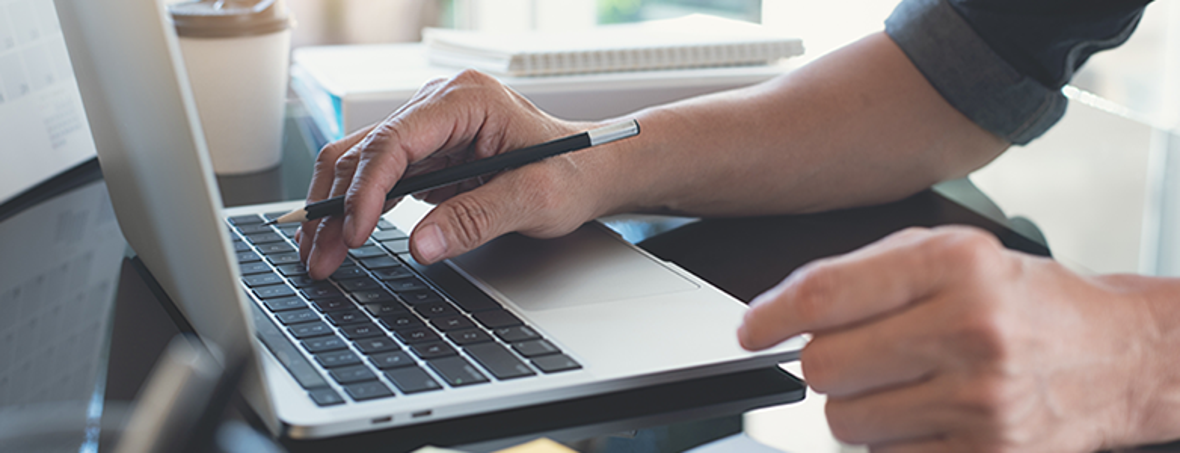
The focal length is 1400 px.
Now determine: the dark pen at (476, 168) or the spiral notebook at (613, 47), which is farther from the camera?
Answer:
the spiral notebook
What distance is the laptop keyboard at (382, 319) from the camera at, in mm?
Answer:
about 527mm
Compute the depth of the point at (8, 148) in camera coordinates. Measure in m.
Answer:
about 0.740m
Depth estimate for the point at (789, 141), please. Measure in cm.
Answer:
about 72.3cm
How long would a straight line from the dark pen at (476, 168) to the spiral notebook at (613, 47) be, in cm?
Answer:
about 25.0cm
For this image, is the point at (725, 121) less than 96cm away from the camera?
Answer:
yes
